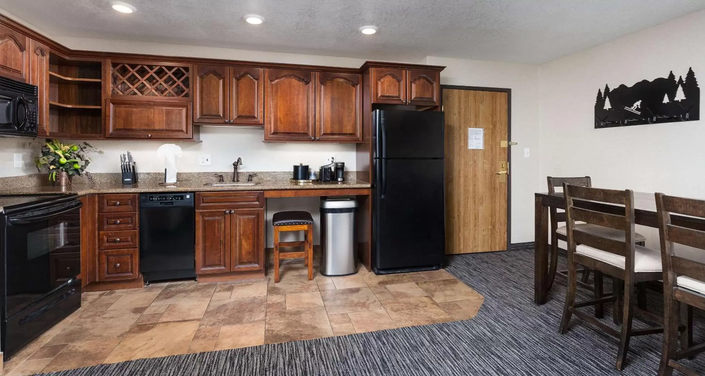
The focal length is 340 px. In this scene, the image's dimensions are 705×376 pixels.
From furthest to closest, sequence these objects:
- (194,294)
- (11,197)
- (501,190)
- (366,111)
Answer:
(501,190), (366,111), (194,294), (11,197)

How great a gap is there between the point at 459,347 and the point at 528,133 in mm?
3108

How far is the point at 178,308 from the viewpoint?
8.45ft

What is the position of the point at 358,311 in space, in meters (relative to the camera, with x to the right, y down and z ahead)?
(0.04, 0.91, 2.53)

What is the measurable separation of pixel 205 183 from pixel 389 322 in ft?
7.45

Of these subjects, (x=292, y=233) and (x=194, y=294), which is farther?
(x=292, y=233)

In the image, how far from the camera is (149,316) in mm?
2443

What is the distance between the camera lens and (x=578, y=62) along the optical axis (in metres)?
3.71

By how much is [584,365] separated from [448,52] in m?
3.06

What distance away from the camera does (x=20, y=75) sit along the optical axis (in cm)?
251

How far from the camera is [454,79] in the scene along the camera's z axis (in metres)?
3.93

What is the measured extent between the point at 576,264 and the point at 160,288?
318cm

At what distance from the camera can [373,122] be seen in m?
3.25

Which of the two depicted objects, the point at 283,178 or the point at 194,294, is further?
the point at 283,178

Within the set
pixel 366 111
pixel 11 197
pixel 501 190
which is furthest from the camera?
pixel 501 190

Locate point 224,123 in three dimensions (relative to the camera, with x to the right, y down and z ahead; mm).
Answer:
(-1247, -622, 3346)

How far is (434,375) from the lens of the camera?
5.90 feet

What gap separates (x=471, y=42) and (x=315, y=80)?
5.23 ft

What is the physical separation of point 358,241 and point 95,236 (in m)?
2.33

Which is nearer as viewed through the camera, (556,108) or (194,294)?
(194,294)

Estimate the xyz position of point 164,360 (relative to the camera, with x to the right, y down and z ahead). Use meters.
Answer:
(-1.04, 0.96, 1.91)

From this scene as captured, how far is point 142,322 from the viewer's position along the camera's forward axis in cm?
235

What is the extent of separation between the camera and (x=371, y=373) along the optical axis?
1.80 meters
